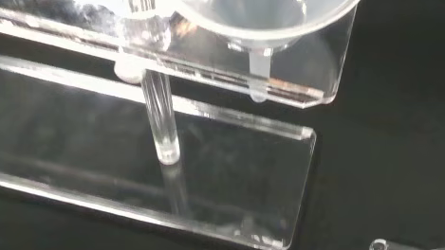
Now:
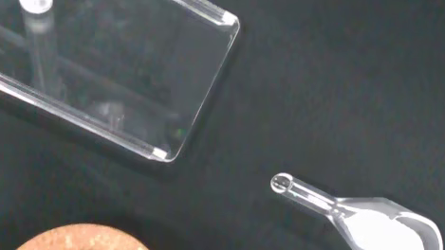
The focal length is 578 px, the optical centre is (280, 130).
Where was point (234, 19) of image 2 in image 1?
[311, 132]
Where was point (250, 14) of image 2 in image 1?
[321, 125]
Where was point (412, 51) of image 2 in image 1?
out of view
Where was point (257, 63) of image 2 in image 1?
[335, 160]
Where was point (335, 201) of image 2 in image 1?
out of view
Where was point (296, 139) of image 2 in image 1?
[381, 212]
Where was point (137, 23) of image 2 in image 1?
[240, 153]
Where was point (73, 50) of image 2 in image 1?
[200, 183]
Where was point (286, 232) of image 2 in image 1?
out of view
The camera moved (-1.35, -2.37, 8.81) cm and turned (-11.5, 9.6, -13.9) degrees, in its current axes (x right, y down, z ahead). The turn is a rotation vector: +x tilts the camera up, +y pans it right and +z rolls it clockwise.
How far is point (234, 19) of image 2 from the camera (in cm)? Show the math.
Same point in image 1: (311, 132)
Lens distortion: small
With the camera's turn undone = (311, 132) rotated by (11.5, -9.6, 13.9) degrees = (227, 11)
Disparity in y = 11 − 19 = -8 px, too small to triangulate
Estimated depth ≈ 34.0 cm
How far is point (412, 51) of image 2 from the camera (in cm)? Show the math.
Same point in image 1: out of view, so can't triangulate
Estimated depth ≈ 37.6 cm
